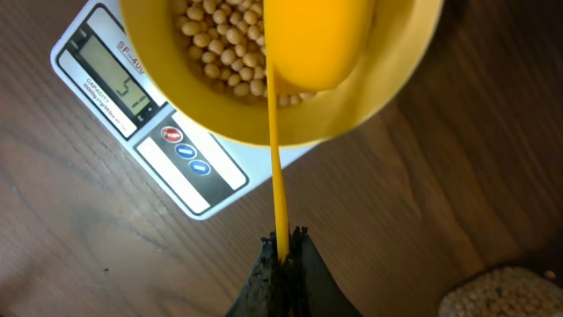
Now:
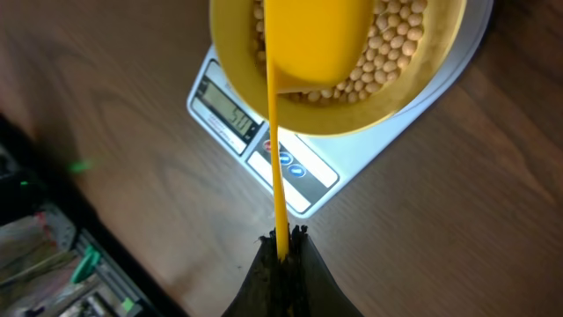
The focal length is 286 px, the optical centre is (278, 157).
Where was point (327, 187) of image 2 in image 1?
[233, 190]
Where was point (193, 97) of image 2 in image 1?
[61, 48]
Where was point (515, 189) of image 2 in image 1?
[397, 206]
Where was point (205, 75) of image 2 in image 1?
[86, 23]
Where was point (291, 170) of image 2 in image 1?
[193, 166]
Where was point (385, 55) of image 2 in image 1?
hidden
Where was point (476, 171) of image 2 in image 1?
[372, 187]
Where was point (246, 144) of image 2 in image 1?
[138, 127]
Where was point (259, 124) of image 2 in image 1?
[159, 105]
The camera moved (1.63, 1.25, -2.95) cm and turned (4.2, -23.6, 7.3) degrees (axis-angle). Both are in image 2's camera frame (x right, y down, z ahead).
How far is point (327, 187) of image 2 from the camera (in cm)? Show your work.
Match in image 1: (233, 190)
Lens distortion: small
Corrected for the turn = (233, 190) rotated by (-4.2, 23.6, -7.3) degrees = (359, 211)
Parallax in x = 359 − 327 = 32 px
Pixels from centre = 359 − 278 = 81 px
Depth = (focal length × move right − pixels from centre × move ahead) ÷ parallax = (286 × 1.63 − 81 × (-2.95)) ÷ 32 = (466.18 − (-238.95)) ÷ 32 = 705.13 ÷ 32 = 22.0 cm
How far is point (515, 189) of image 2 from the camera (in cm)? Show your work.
Match in image 1: (397, 206)
Lens distortion: small
Corrected for the turn = (397, 206) rotated by (-4.2, 23.6, -7.3) degrees = (590, 218)
Parallax in x = 590 − 515 = 75 px
Pixels from centre = 590 − 278 = 312 px
Depth = (focal length × move right − pixels from centre × move ahead) ÷ parallax = (286 × 1.63 − 312 × (-2.95)) ÷ 75 = (466.18 − (-920.4)) ÷ 75 = 1386.58 ÷ 75 = 18.5 cm
